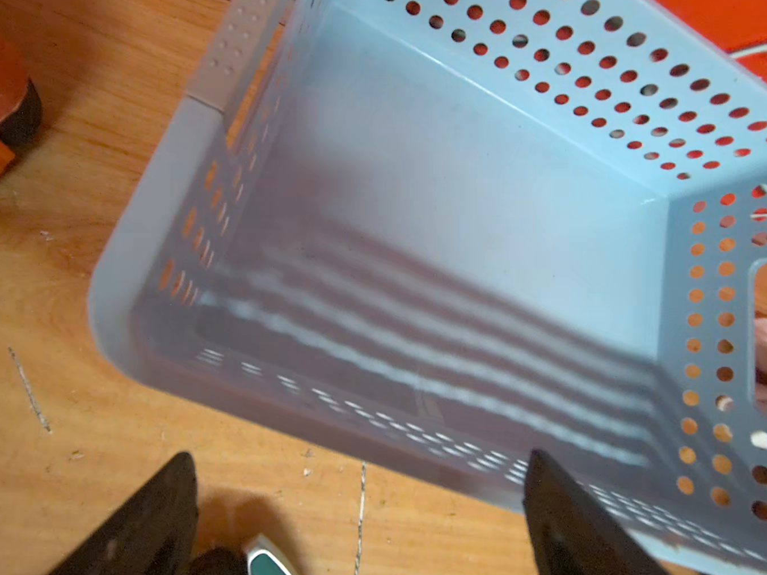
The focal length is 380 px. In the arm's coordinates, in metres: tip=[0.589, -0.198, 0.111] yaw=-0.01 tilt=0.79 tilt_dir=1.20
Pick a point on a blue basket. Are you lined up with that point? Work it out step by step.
Blue basket: pixel (454, 42)
Where the gripper would land, going straight down: (295, 421)
Error right in the picture ~ 0.078 m
Error up in the picture ~ 0.189 m
Picture right, in the arm's axes = (cos(yaw), sin(yaw)) = (cos(-0.01), sin(-0.01)) = (1.000, -0.010)
Picture up, in the arm's axes = (-sin(yaw), cos(yaw)) = (0.010, 1.000)
Move = error right * picture right + error up * picture up = 0.078 * (1.000, -0.010) + 0.189 * (0.010, 1.000) = (0.080, 0.188) m
Target = tip + move = (0.589, -0.198) + (0.080, 0.188) = (0.669, -0.010) m
Distance to move = sqrt(0.080**2 + 0.188**2) = 0.204 m
Lined up (within 0.02 m)? 0.204 >= 0.02, so no
